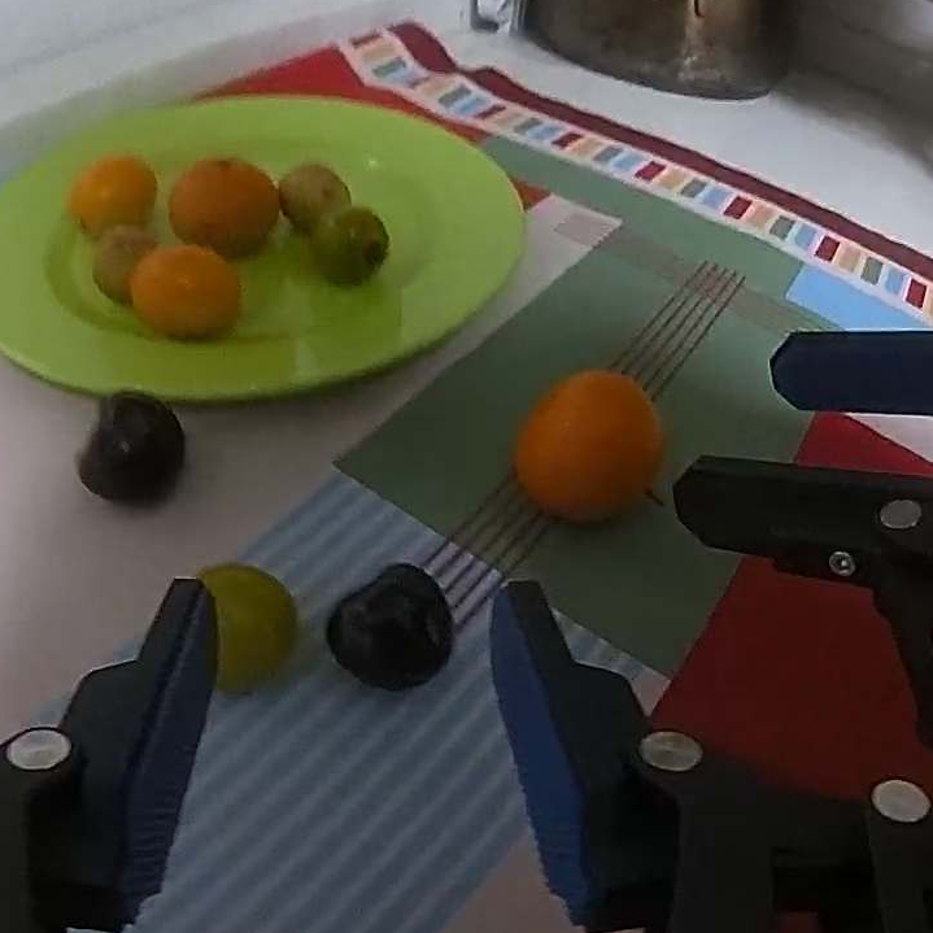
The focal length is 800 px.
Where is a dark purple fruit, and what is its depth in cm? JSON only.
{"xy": [395, 627], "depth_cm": 16.3}
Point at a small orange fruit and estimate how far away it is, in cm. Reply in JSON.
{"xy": [184, 287], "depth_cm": 24.3}
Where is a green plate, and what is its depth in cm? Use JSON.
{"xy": [444, 199], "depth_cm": 31.2}
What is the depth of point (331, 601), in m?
0.190
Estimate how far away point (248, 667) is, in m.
0.163
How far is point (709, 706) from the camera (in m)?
0.165
